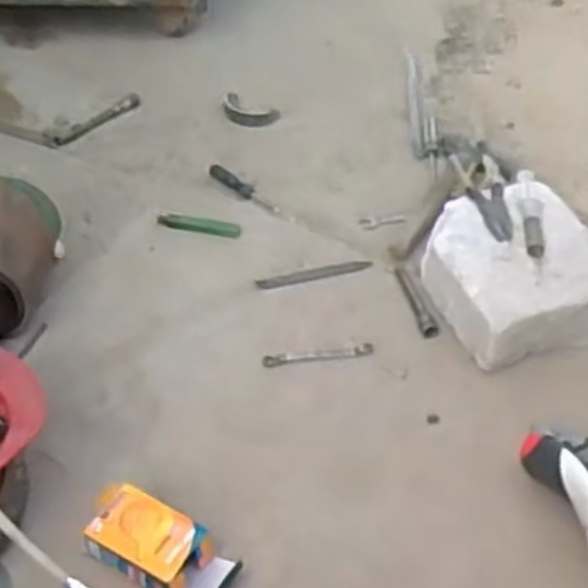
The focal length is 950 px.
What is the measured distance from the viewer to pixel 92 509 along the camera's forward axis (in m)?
1.038

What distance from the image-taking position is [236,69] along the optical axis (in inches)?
66.12

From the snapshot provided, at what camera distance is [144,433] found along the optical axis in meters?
1.110

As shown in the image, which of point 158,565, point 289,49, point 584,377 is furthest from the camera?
point 289,49

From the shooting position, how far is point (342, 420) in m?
1.156

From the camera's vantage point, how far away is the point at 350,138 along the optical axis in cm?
158.0

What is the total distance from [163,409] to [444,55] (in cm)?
98.0

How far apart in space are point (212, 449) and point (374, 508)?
0.200 metres

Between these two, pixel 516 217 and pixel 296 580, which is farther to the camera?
pixel 516 217

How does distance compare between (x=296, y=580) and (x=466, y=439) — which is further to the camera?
(x=466, y=439)

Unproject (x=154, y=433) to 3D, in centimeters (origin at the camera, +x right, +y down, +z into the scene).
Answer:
(-16.5, 16.5, 111.5)

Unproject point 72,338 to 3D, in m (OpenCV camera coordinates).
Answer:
(-0.278, 0.056, 1.175)

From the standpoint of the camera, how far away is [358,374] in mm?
1193

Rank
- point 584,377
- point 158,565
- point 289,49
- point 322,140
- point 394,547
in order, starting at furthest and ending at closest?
point 289,49, point 322,140, point 584,377, point 394,547, point 158,565

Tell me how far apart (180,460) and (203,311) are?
0.211 m

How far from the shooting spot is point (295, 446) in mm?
1136

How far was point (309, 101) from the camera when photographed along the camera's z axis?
1651 mm

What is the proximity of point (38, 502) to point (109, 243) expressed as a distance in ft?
1.463

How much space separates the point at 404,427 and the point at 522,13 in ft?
3.671

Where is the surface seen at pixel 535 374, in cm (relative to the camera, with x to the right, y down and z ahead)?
(29.5, 9.9, 119.7)

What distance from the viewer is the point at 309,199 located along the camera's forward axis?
145.0 cm

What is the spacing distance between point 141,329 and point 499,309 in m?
0.436

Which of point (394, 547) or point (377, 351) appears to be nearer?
point (394, 547)
